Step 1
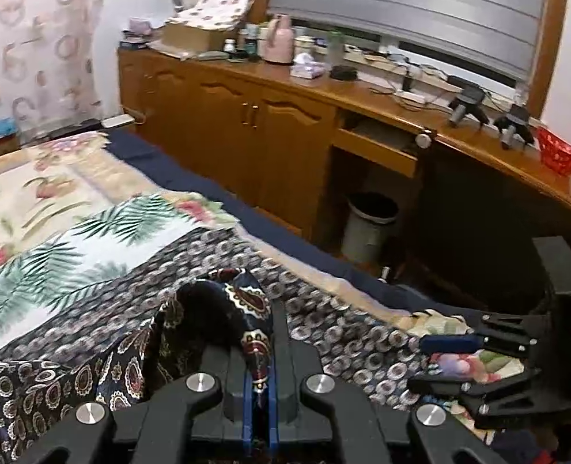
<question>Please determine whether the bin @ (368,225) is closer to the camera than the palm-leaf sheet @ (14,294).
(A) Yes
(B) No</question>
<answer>(B)</answer>
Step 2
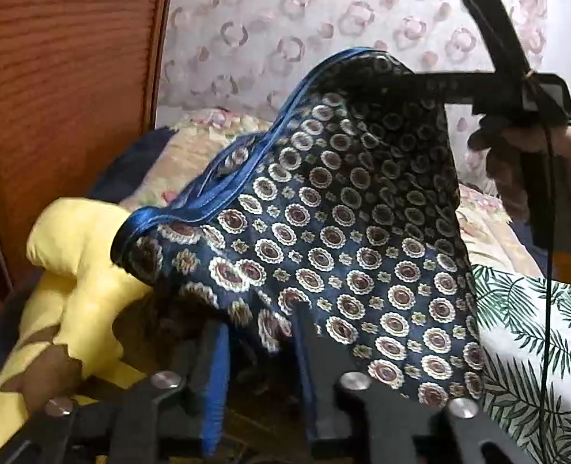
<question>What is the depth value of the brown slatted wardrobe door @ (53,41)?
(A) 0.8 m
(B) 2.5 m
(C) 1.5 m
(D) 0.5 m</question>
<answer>(D)</answer>
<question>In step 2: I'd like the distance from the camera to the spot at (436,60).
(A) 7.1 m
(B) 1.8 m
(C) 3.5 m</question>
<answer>(B)</answer>
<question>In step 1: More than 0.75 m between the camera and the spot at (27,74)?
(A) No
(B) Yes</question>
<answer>(B)</answer>
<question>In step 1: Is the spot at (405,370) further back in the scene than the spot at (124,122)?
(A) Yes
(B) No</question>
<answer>(B)</answer>
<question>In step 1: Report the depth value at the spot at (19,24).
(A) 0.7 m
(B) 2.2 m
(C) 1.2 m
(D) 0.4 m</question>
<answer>(C)</answer>
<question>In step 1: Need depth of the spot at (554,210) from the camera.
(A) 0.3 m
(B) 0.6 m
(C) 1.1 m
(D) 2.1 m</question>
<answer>(B)</answer>
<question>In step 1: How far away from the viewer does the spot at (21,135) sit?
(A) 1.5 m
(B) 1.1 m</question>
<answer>(A)</answer>
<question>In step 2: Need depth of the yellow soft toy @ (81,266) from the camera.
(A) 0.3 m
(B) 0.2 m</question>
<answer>(A)</answer>
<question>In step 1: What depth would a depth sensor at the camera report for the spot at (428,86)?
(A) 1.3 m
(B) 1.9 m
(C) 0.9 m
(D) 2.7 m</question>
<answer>(A)</answer>
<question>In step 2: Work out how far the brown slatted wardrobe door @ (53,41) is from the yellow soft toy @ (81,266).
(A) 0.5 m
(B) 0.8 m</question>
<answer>(A)</answer>
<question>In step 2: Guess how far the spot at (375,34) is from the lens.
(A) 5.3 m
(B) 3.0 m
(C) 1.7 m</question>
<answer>(C)</answer>
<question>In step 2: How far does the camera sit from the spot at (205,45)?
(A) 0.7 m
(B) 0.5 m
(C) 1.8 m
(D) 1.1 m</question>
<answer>(C)</answer>
